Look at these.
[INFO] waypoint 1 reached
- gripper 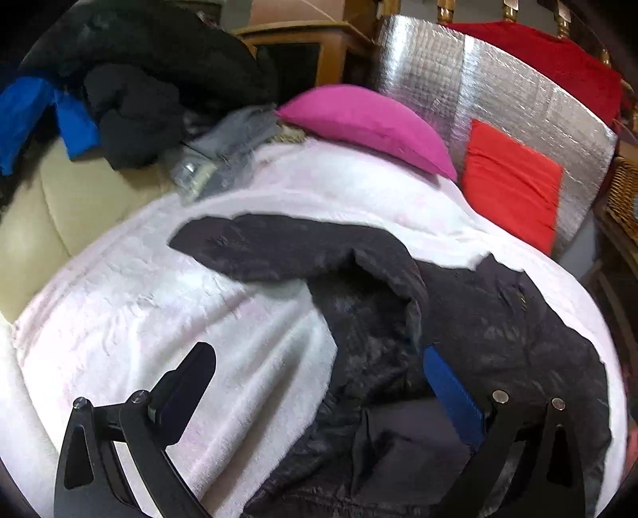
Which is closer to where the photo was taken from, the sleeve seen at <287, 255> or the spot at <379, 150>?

Looks like the sleeve seen at <287, 255>.

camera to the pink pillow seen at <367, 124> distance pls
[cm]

Its depth is about 42.1cm.

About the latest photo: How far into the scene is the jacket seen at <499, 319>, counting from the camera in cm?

I'd estimate 25.5cm.

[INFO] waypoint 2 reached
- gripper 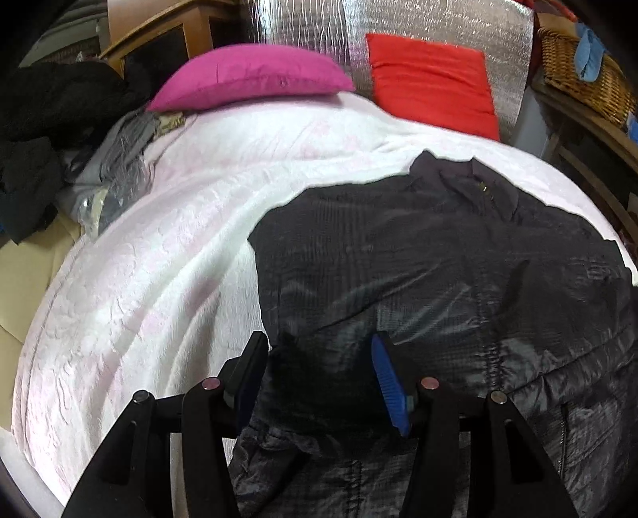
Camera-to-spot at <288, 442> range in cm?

It's roughly 10.1cm from the lens.

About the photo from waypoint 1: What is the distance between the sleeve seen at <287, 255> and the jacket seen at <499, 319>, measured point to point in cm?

~28.3cm

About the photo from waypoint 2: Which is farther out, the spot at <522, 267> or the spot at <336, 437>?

The more distant is the spot at <522, 267>.

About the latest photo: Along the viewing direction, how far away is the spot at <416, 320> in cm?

Estimated at 11.8cm.

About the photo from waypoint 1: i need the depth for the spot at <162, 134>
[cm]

Looks like 29.6cm.

